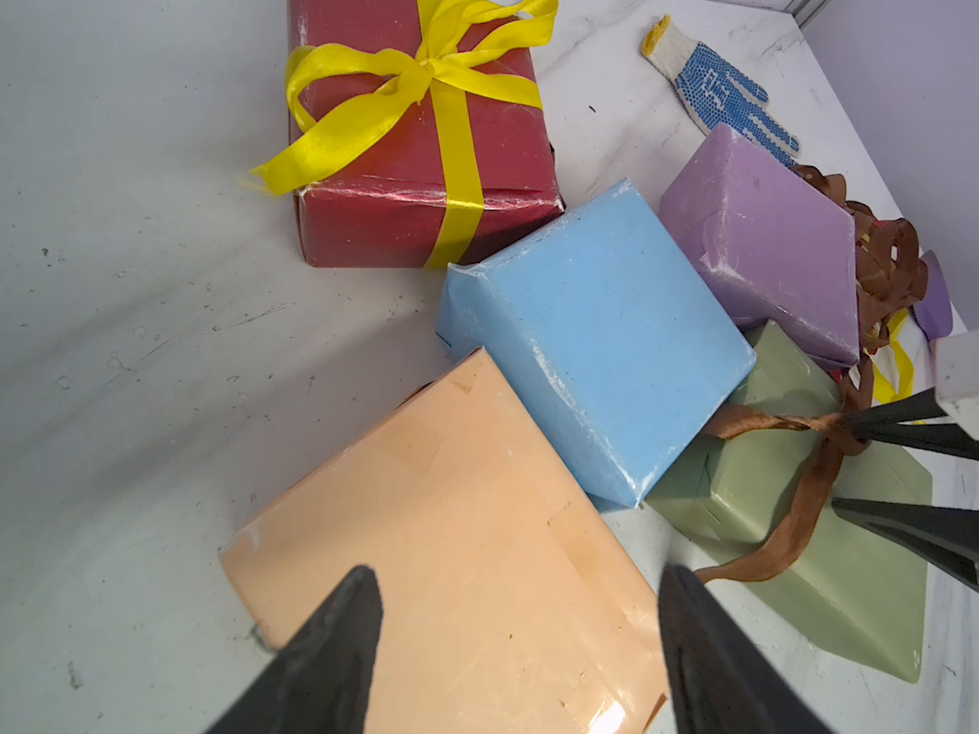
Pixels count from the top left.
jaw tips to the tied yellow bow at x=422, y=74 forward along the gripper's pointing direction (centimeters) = 19
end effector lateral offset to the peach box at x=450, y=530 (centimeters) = 3 to the left
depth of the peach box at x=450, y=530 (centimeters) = 19
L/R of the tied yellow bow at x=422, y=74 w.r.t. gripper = left
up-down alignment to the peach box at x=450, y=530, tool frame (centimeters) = 6 down
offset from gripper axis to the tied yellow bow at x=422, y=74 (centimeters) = 5 to the left, 9 up
